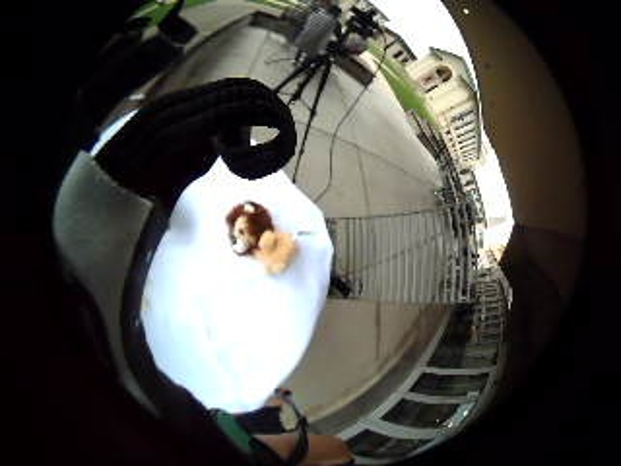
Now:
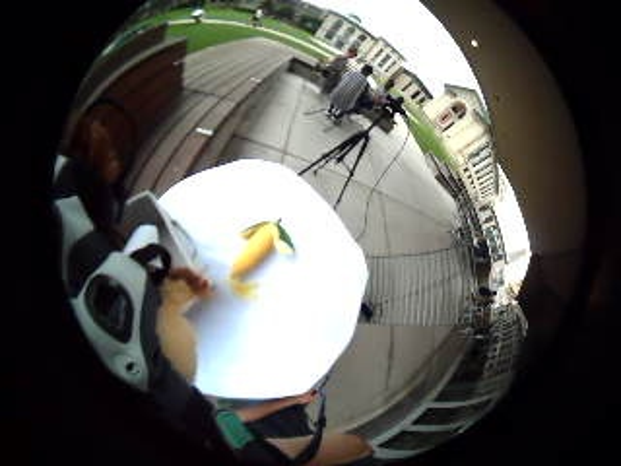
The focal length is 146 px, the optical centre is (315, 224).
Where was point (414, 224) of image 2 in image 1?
[394, 182]
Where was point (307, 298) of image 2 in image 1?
[220, 299]
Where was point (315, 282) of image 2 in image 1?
[231, 272]
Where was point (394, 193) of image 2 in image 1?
[373, 148]
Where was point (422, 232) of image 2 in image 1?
[402, 191]
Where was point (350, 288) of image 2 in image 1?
[299, 274]
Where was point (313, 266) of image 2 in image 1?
[225, 245]
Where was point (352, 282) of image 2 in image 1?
[302, 264]
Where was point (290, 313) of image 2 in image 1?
[198, 324]
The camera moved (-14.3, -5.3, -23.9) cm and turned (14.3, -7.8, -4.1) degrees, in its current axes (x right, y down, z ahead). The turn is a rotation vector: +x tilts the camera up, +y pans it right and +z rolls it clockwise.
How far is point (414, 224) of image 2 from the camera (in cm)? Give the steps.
Match in image 1: (394, 182)
Lens distortion: too large to triangulate
Depth ≈ 251.2 cm
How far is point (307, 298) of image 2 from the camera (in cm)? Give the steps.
Match in image 1: (220, 299)
Lens distortion: too large to triangulate
Depth ≈ 45.9 cm
